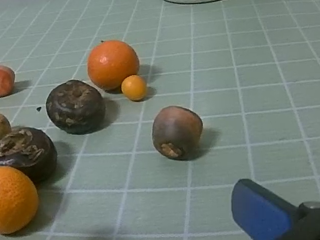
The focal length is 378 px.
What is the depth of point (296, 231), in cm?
7.5
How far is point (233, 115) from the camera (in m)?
0.257
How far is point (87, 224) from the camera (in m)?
0.202
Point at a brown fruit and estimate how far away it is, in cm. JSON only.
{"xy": [177, 132], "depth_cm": 22.0}
